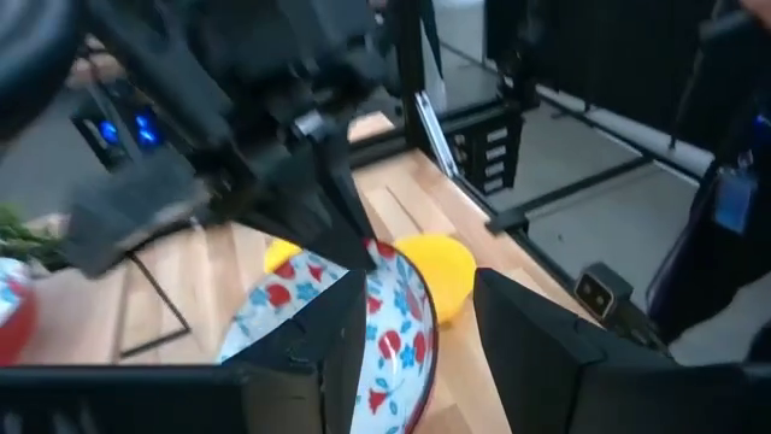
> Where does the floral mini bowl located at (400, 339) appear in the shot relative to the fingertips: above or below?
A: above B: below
B: below
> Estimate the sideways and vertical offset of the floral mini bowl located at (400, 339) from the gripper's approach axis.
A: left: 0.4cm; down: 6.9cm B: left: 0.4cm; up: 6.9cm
A: left: 0.4cm; down: 6.9cm
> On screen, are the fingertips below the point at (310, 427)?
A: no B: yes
A: no
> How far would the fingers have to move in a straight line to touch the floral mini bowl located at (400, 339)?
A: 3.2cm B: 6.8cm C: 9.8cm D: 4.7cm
C: 9.8cm
